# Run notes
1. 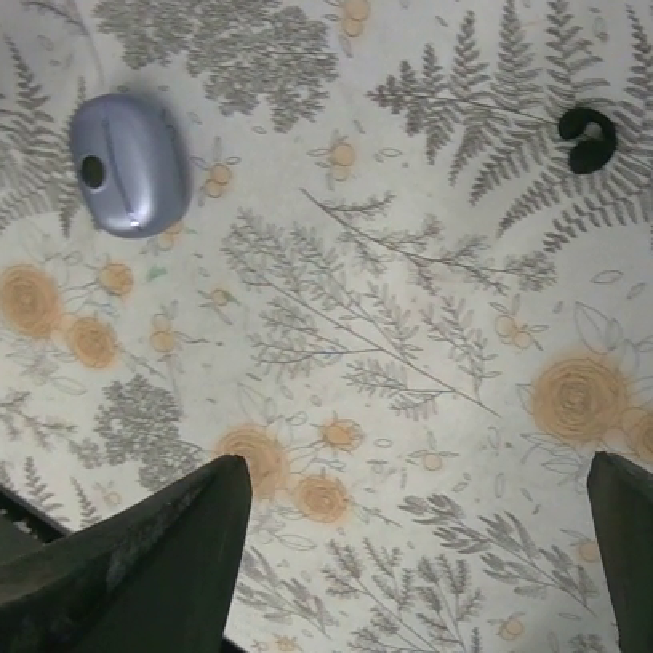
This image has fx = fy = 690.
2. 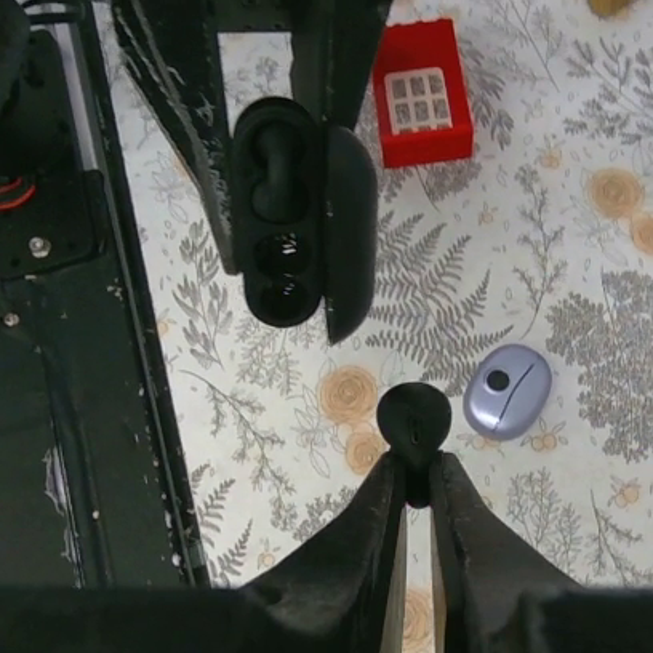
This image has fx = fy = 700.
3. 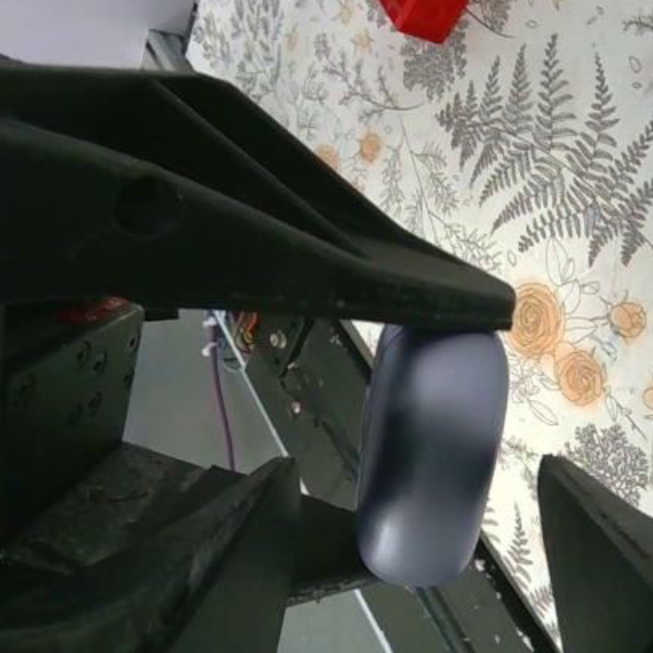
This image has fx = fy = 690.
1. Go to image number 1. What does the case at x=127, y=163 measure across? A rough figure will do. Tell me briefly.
The case at x=127, y=163 is roughly 48 mm across.
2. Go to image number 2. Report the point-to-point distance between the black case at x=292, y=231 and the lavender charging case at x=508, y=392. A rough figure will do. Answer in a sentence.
The distance separating the black case at x=292, y=231 and the lavender charging case at x=508, y=392 is roughly 255 mm.
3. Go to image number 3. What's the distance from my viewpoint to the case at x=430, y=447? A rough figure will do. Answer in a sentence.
The camera is separated from the case at x=430, y=447 by 132 mm.
